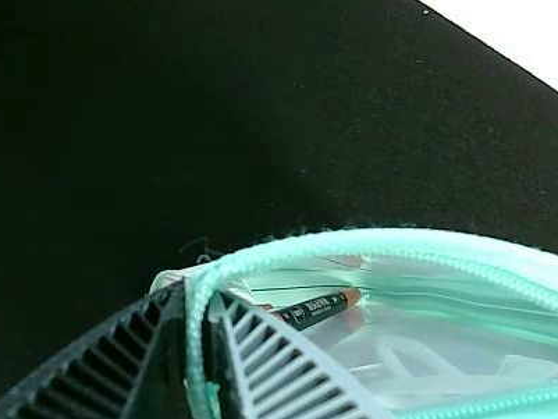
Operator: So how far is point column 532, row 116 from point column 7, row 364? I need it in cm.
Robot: 24.9 centimeters.
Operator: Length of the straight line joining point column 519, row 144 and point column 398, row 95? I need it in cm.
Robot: 6.3 centimeters.
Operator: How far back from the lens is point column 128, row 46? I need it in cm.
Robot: 24.8 centimeters.
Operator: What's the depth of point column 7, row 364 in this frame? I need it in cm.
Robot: 23.6 centimeters.
